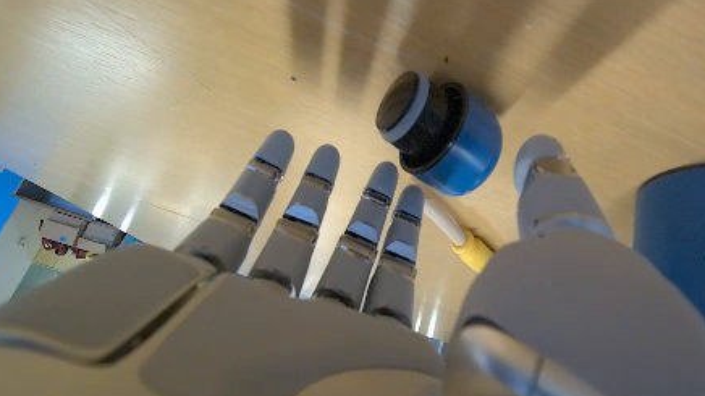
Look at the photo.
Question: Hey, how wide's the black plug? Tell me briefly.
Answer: The black plug: about 2.1 inches.

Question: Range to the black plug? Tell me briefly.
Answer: The black plug sits about 5.7 inches away.

